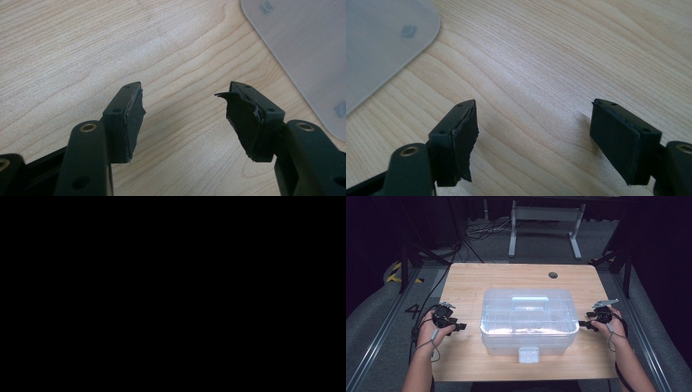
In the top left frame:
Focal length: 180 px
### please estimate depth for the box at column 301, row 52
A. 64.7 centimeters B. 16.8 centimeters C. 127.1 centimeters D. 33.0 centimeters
B

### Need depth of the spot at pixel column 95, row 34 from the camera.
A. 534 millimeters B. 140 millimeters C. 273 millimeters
B

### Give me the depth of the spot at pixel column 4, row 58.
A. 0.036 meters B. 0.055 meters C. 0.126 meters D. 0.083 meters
C

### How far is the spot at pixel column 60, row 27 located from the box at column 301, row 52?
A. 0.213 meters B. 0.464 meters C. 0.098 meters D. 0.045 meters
A

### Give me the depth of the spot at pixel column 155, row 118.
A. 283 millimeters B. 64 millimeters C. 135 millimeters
C

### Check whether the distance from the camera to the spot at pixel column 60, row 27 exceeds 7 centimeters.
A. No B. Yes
B

